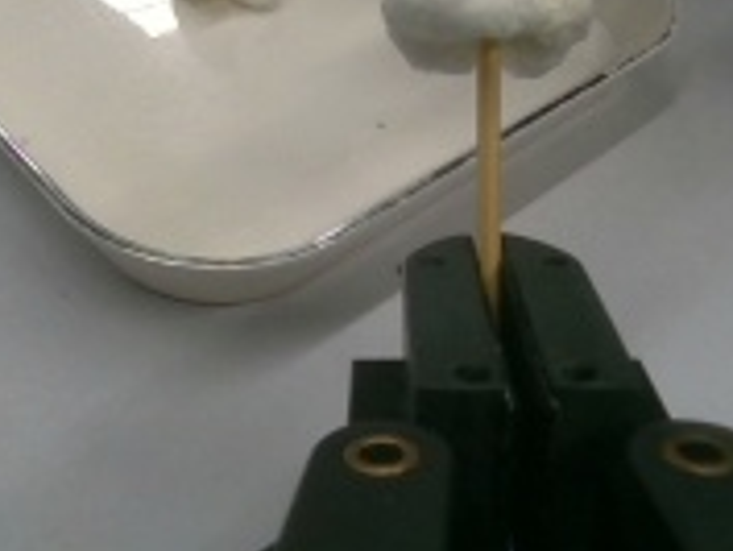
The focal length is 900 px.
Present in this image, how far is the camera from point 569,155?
0.191 m

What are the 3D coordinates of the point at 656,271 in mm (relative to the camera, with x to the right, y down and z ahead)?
(56, -1, 174)

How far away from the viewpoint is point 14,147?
0.145 meters

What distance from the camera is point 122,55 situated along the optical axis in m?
0.189

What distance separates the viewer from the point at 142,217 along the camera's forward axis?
0.535 feet

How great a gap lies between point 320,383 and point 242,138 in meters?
0.057

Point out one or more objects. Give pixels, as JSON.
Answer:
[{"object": "stick", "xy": [486, 159]}]

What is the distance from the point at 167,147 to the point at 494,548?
12.0 centimetres

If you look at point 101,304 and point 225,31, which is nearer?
point 101,304

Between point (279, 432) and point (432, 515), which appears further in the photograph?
point (279, 432)

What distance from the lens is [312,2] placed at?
210mm

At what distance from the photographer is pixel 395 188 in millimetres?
175

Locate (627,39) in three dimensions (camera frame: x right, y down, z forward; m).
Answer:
(0.062, -0.056, 0.212)

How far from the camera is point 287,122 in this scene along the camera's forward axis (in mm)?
183

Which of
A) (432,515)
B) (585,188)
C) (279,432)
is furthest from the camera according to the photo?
(585,188)

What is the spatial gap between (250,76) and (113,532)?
10.1 cm

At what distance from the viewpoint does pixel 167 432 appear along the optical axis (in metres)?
0.138
